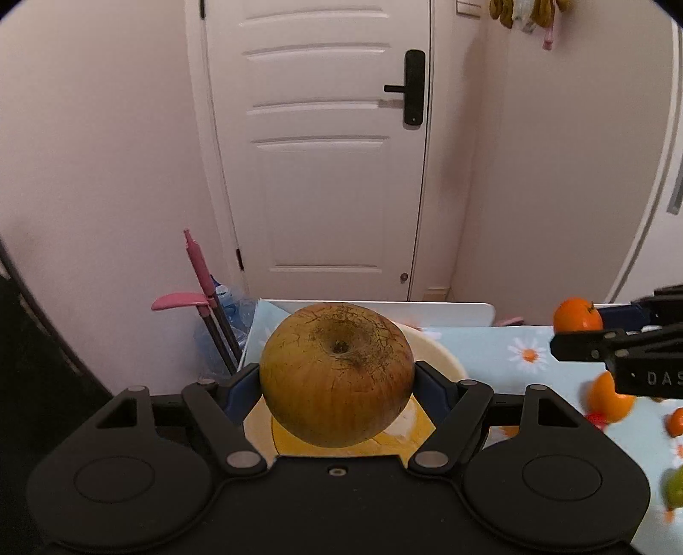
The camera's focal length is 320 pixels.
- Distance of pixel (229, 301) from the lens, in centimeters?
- Around 87.3cm
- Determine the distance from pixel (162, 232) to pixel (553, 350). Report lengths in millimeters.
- Around 990mm
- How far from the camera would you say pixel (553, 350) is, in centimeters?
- Around 16.1cm
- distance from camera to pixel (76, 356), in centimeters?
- Around 32.1cm
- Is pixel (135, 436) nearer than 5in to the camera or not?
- Yes
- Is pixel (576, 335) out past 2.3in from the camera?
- Yes
